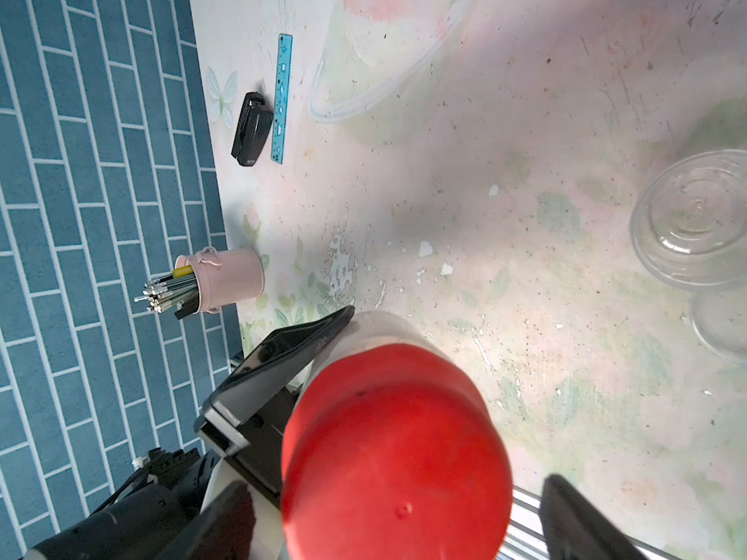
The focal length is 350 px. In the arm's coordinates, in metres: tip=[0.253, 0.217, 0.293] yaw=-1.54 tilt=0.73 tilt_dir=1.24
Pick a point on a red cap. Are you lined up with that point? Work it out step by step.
Red cap: at (397, 466)
Spot straight below the gripper: (389, 493)
Gap right in the image: about 0.004 m
Gap up in the image: about 0.010 m
Image right, in the arm's axes = (cos(yaw), sin(yaw)) = (cos(-1.54), sin(-1.54)) = (0.031, -1.000)
Image up, in the arm's axes = (-sin(yaw), cos(yaw)) = (1.000, 0.031)
Move = gap right * image right + gap up * image up = 0.004 * (0.031, -1.000) + 0.010 * (1.000, 0.031) = (0.010, -0.004) m
Target = tip + move = (0.253, 0.217) + (0.010, -0.004) = (0.263, 0.213) m
Distance to move = sqrt(0.010^2 + (-0.004)^2) = 0.011 m
Lined up (within 0.02 m)? 0.011 < 0.02, so yes
